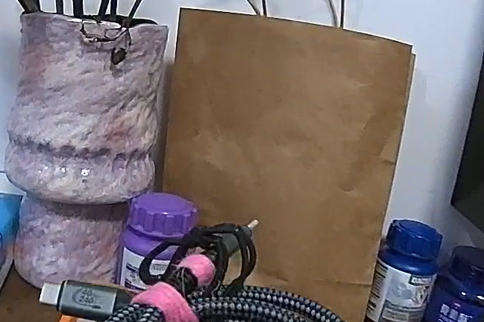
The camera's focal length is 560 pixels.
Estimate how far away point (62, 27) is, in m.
0.383
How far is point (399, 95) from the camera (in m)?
0.454
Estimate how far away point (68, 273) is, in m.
0.467
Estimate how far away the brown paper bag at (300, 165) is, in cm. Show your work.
Physical size ≈ 20.1 cm
Edges: (167, 140), (391, 182)
Size in the image = √((391 − 167)² + (182 − 140)²) = 228 px
Distance from the camera = focal length × physical size ÷ size in the image = 560 × 20.1 ÷ 228 = 49.4 cm
